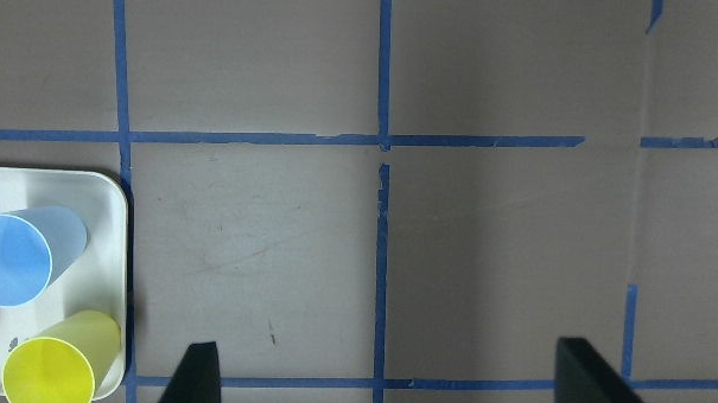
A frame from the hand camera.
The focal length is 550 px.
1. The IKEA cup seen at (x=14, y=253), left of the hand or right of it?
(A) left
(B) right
A
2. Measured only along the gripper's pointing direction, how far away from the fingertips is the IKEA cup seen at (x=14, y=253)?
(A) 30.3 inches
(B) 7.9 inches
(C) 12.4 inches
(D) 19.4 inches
C
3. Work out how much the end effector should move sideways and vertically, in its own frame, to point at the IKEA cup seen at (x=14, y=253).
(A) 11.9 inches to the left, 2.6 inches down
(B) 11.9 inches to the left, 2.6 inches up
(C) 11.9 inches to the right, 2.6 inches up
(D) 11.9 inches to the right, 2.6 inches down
A
